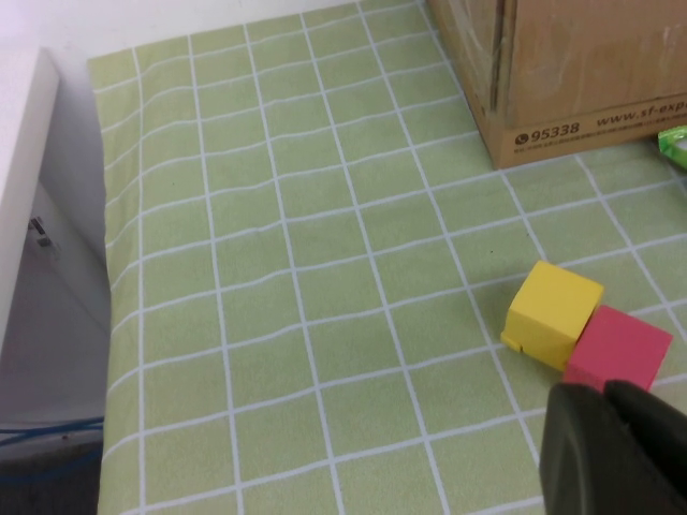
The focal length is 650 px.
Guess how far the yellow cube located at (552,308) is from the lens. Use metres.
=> It's about 0.323 m away.
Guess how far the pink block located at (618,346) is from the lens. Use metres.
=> It's about 0.306 m away.
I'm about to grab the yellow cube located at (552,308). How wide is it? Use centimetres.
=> About 3.5 cm across.
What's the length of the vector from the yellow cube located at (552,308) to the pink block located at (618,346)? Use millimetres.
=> 35 mm
